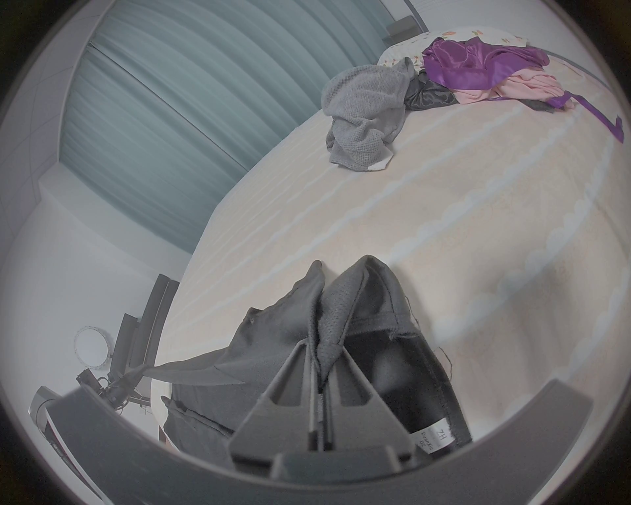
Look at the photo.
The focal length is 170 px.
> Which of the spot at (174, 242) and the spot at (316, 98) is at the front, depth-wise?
The spot at (316, 98).
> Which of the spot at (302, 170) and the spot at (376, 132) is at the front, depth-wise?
The spot at (376, 132).
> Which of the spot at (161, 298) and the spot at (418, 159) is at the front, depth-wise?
The spot at (418, 159).
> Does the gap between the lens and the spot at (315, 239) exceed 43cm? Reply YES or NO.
NO.
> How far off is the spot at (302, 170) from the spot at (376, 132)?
24.0cm.
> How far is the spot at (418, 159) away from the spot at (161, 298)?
254.9cm.
